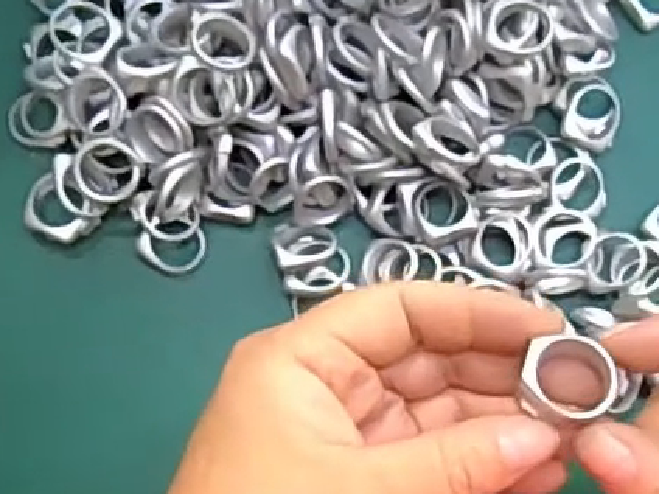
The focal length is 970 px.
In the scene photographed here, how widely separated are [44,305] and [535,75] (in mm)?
184

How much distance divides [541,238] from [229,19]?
0.415 feet

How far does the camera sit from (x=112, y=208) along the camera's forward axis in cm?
34.4

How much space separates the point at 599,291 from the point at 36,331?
19.3 centimetres

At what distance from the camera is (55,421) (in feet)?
1.09

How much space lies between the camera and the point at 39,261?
34.2cm

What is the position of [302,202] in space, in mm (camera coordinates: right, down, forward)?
(-8, -14, 331)

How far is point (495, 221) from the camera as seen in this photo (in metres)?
0.33

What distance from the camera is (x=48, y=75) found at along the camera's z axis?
343 mm

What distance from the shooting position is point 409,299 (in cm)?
24.5

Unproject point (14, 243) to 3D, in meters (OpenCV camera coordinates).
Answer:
(-0.106, 0.000, 0.342)

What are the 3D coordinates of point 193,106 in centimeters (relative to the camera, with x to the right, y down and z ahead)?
(-4.3, -4.4, 32.7)

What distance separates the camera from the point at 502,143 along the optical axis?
33.1cm

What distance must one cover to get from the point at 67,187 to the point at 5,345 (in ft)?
0.19

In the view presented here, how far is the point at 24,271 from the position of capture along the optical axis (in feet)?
1.12

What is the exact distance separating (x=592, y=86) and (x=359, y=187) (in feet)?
0.30

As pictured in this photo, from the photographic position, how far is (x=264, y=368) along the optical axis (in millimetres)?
237
